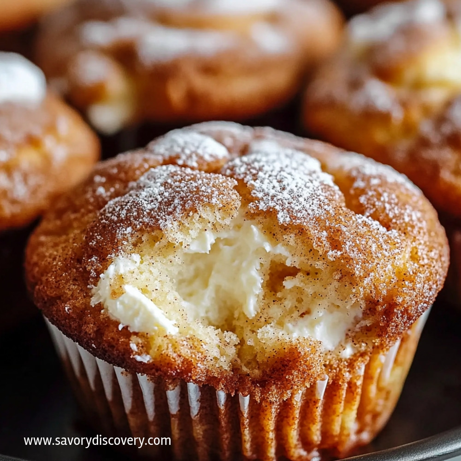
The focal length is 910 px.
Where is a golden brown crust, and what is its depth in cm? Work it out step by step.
Pixel: (306, 209)
Edge pixels: (29, 245), (445, 238)
Span in pixels = sqrt((445 - 29)**2 + (245 - 238)**2) = 416 px
Physical span ~ 7.4 cm
Depth = focal length * physical span / span in pixels = 910 * 7.4 / 416 = 16.2 cm
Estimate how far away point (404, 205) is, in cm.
16.7
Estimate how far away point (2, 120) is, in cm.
20.3
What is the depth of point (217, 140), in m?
0.183
